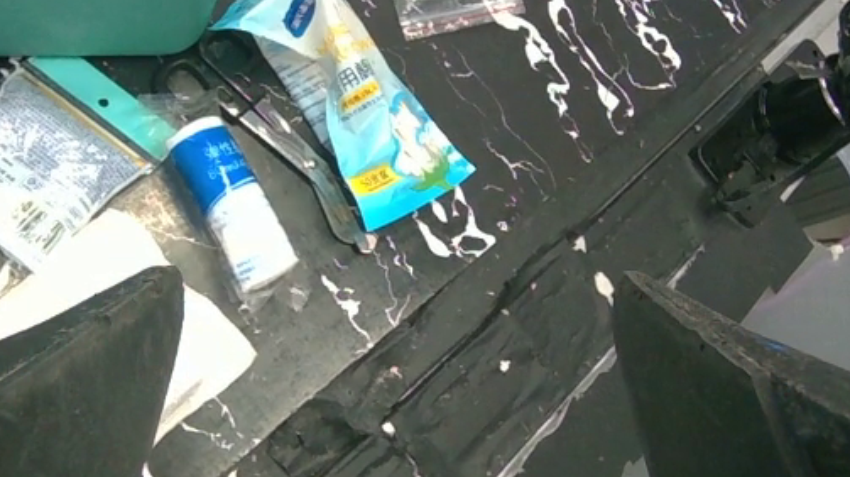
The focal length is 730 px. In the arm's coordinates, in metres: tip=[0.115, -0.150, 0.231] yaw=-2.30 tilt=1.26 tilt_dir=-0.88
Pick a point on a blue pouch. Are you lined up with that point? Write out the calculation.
Blue pouch: pixel (401, 163)
Spot straight below the gripper: (200, 382)
Offset right in the picture ≈ 0.091 m
Offset up in the picture ≈ 0.117 m
Picture right, in the arm's axes = (cos(yaw), sin(yaw)) = (cos(-2.30), sin(-2.30)) = (-0.666, -0.746)
Picture up, in the arm's axes = (-sin(yaw), cos(yaw)) = (0.746, -0.666)
Move = offset right × picture right + offset up × picture up = 0.091 × (-0.666, -0.746) + 0.117 × (0.746, -0.666) = (0.027, -0.146) m
New position = tip + move = (0.115, -0.150) + (0.027, -0.146) = (0.142, -0.296) m
Distance to move = √(0.027² + (-0.146)²) = 0.148 m
Lined up (within 0.02 m)? 0.148 ≥ 0.02, so no
